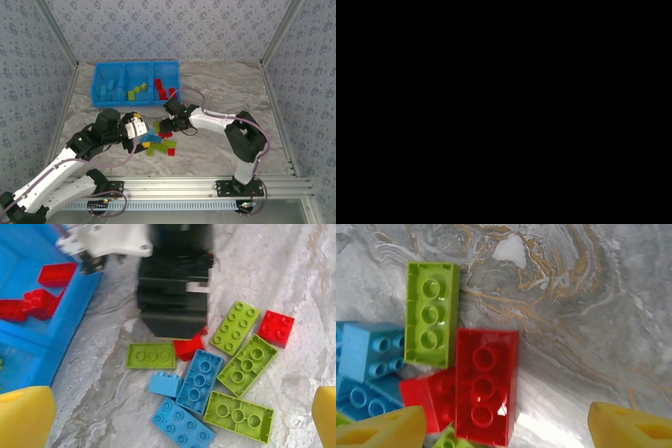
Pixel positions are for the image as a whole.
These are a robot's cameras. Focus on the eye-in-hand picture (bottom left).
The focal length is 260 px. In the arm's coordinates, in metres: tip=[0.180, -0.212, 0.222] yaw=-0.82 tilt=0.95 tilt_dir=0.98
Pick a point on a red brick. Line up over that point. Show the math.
Red brick: at (191, 346)
Spot straight below the gripper: (243, 423)
Error right in the image ≈ -0.047 m
Error up in the image ≈ 0.078 m
Image right, in the arm's axes = (cos(yaw), sin(yaw)) = (cos(-0.82), sin(-0.82)) = (0.682, -0.731)
Image up, in the arm's axes = (-sin(yaw), cos(yaw)) = (0.731, 0.682)
Move = error right × image right + error up × image up = -0.047 × (0.682, -0.731) + 0.078 × (0.731, 0.682) = (0.025, 0.088) m
New position = tip + move = (0.180, -0.212) + (0.025, 0.088) = (0.205, -0.124) m
Distance to move = √(0.025² + 0.088²) = 0.091 m
Lined up to begin with (within 0.02 m)? 0.091 ≥ 0.02, so no
